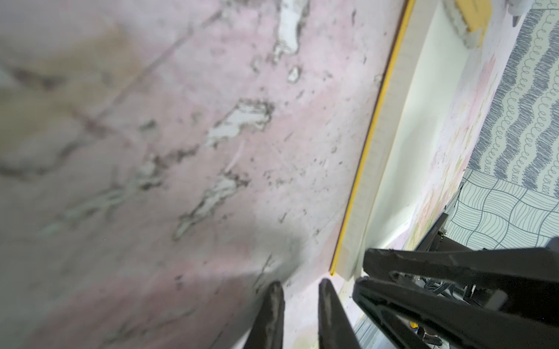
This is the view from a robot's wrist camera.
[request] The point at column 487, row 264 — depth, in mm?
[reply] I'd say 105 millimeters.
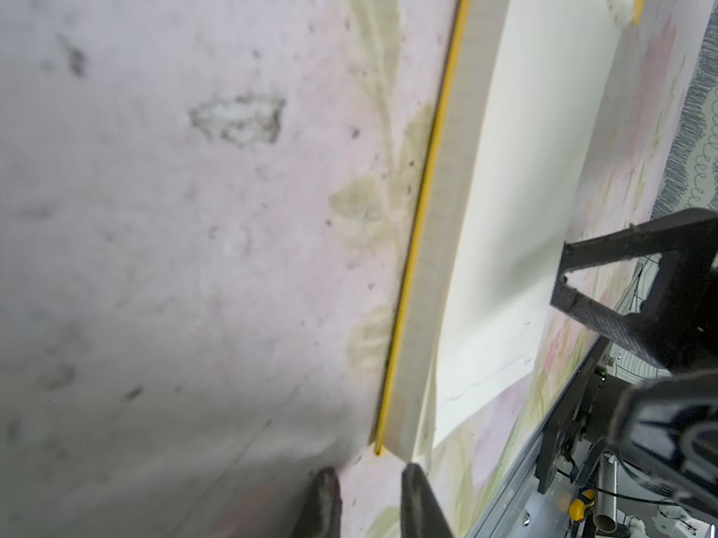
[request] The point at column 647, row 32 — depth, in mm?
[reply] I'd say 219 millimeters.
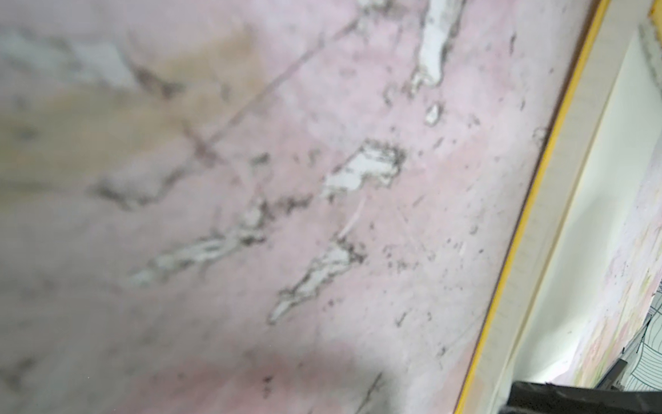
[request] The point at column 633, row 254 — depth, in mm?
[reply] I'd say 269 millimeters.
